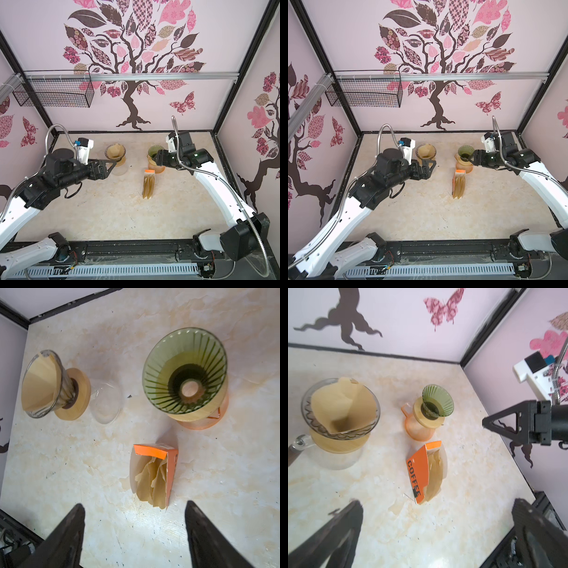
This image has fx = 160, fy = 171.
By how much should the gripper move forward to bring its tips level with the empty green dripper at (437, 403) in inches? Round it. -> ~15 inches
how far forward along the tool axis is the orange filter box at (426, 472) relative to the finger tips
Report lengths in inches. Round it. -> ~9 inches
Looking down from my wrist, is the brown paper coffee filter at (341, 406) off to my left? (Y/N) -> Y
